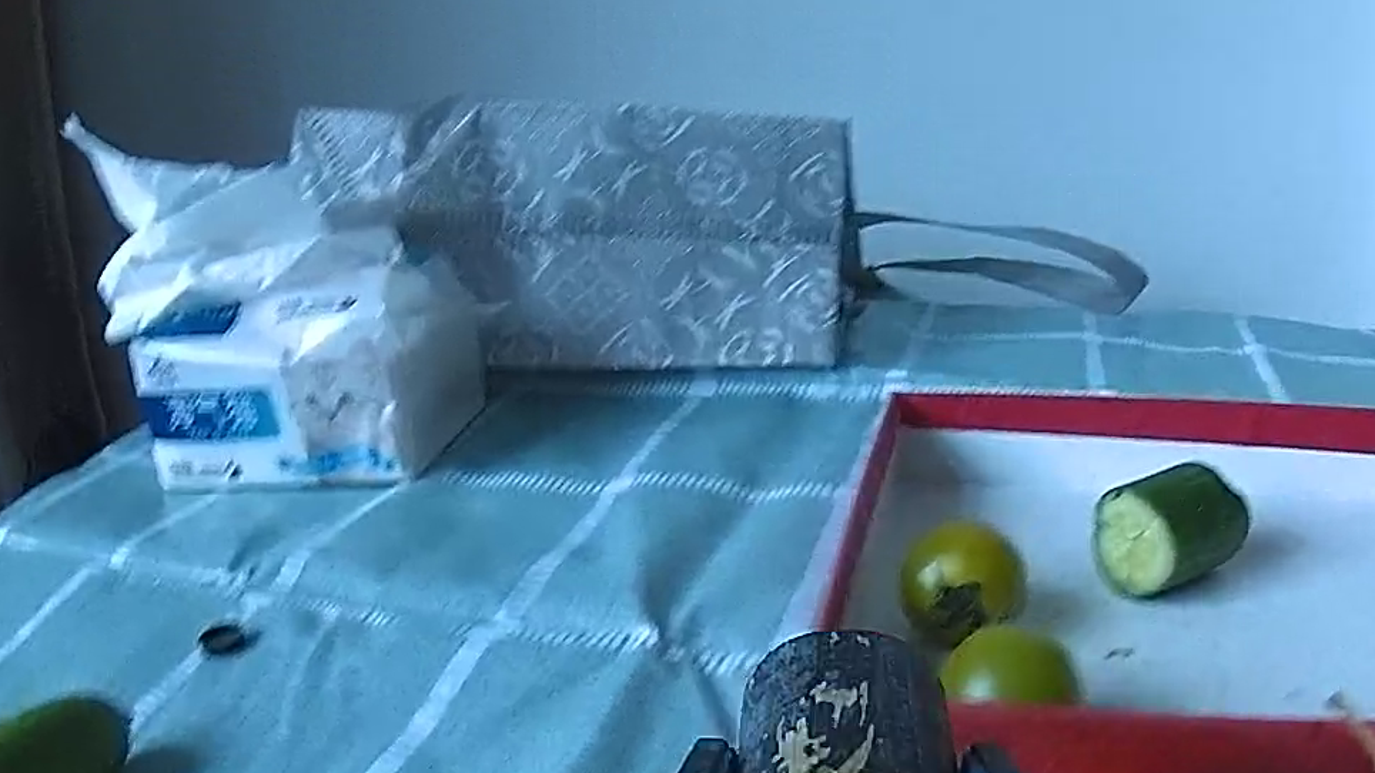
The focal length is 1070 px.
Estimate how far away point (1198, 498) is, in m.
0.30
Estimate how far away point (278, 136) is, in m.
0.80
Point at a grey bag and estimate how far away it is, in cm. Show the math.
Position in the image: (618, 238)
Opposite edges: (716, 366), (721, 113)
Apparent span = sqrt((721 - 716)**2 + (366 - 113)**2) = 253 px
Real span ~ 11.7 cm
Depth = focal length * real span / apparent span = 1070 * 11.7 / 253 = 49.5 cm
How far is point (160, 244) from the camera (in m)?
0.37
